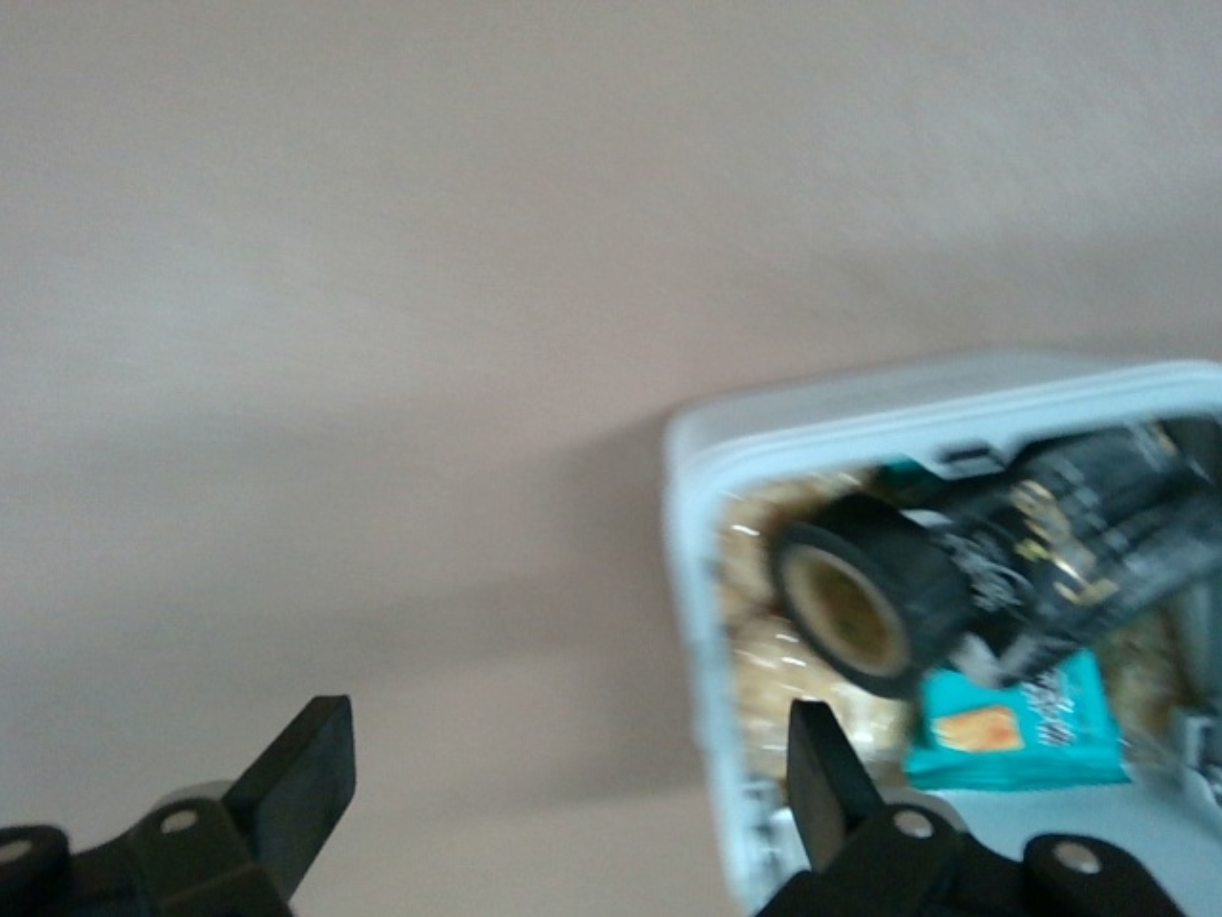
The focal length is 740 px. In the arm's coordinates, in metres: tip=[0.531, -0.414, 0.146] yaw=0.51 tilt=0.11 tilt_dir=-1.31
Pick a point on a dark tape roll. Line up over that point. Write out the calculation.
Dark tape roll: at (869, 593)
Going straight down, the gripper lands at: (601, 548)
Error right in the picture: about 0.077 m
Error up in the picture: about 0.020 m, after correcting for the viewing angle (in raw pixels, the point is below the landing spot)
Picture right, in the arm's axes = (cos(yaw), sin(yaw)) = (cos(0.51), sin(0.51)) = (0.873, 0.488)
Picture up, in the arm's axes = (-sin(yaw), cos(yaw)) = (-0.488, 0.873)
Move = error right * picture right + error up * picture up = 0.077 * (0.873, 0.488) + 0.020 * (-0.488, 0.873) = (0.057, 0.055) m
Goal = tip + move = (0.531, -0.414) + (0.057, 0.055) = (0.588, -0.359) m
Length of the move = sqrt(0.057^2 + 0.055^2) = 0.079 m
Lined up before moving (within 0.02 m)? 0.079 >= 0.02, so no
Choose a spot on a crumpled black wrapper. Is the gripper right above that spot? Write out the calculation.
Crumpled black wrapper: at (1091, 526)
Going straight down, the gripper lands at: (601, 548)
Error right in the picture: about 0.132 m
Error up in the picture: about 0.040 m
Picture right, in the arm's axes = (cos(yaw), sin(yaw)) = (cos(0.51), sin(0.51)) = (0.873, 0.488)
Picture up, in the arm's axes = (-sin(yaw), cos(yaw)) = (-0.488, 0.873)
Move = error right * picture right + error up * picture up = 0.132 * (0.873, 0.488) + 0.040 * (-0.488, 0.873) = (0.096, 0.099) m
Goal = tip + move = (0.531, -0.414) + (0.096, 0.099) = (0.627, -0.315) m
Length of the move = sqrt(0.096^2 + 0.099^2) = 0.138 m
Lined up (within 0.02 m)? 0.138 >= 0.02, so no
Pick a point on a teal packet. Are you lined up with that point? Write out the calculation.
Teal packet: at (1012, 715)
Going straight down, the gripper lands at: (601, 548)
Error right in the picture: about 0.126 m
Error up in the picture: about -0.023 m
Picture right, in the arm's axes = (cos(yaw), sin(yaw)) = (cos(0.51), sin(0.51)) = (0.873, 0.488)
Picture up, in the arm's axes = (-sin(yaw), cos(yaw)) = (-0.488, 0.873)
Move = error right * picture right + error up * picture up = 0.126 * (0.873, 0.488) + (-0.023) * (-0.488, 0.873) = (0.121, 0.041) m
Goal = tip + move = (0.531, -0.414) + (0.121, 0.041) = (0.652, -0.373) m
Length of the move = sqrt(0.121^2 + 0.041^2) = 0.128 m
Lined up (within 0.02 m)? 0.128 >= 0.02, so no
